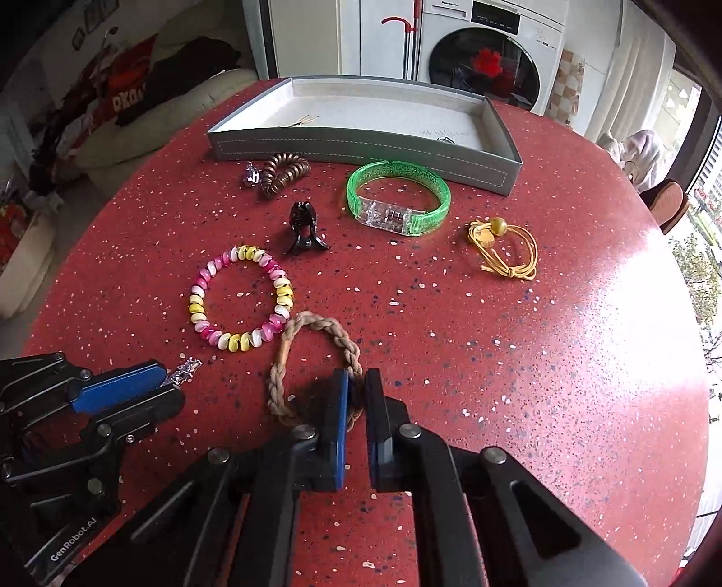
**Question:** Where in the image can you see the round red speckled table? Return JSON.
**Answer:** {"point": [542, 361]}

